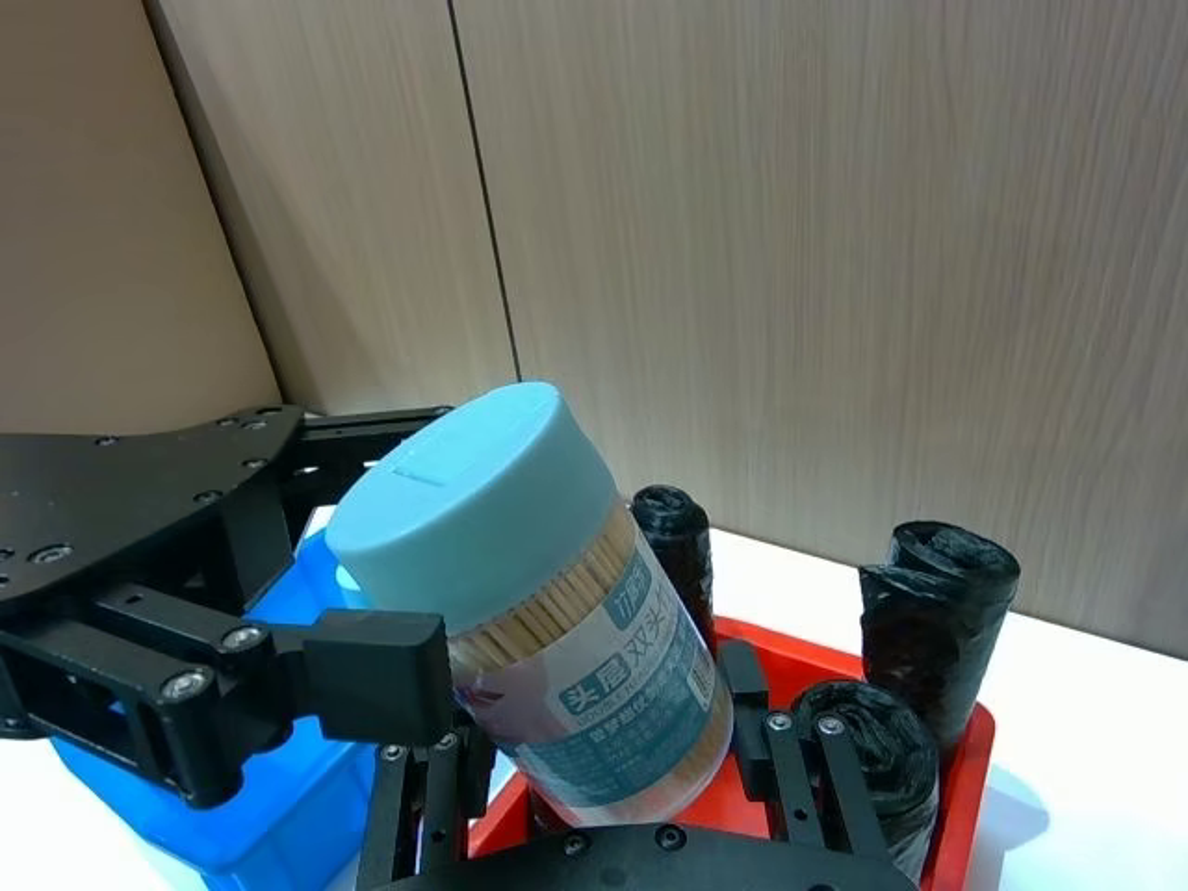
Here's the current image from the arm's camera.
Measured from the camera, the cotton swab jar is 10.4 cm away.
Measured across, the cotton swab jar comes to 3.9 cm.
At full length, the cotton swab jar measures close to 8.3 cm.
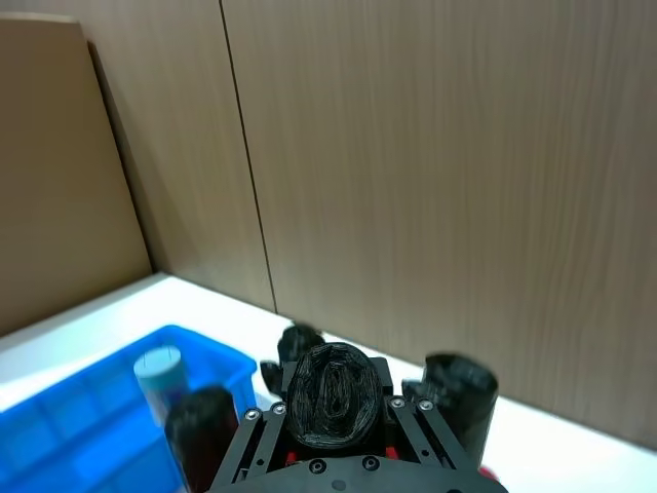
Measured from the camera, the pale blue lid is 41.9 cm away.
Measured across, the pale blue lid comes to 4.6 cm.
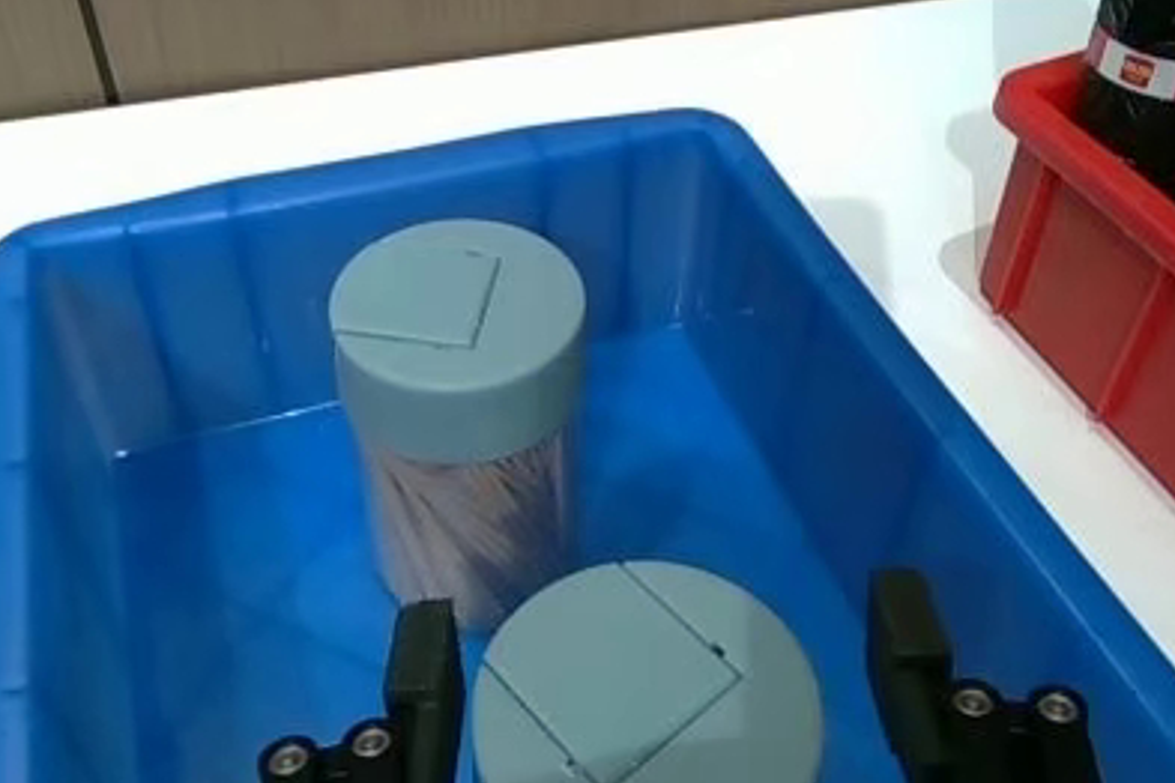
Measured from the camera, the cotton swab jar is 21.1 cm away.
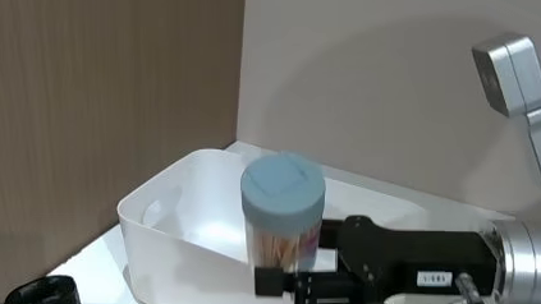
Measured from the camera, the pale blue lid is 30.6 cm away.
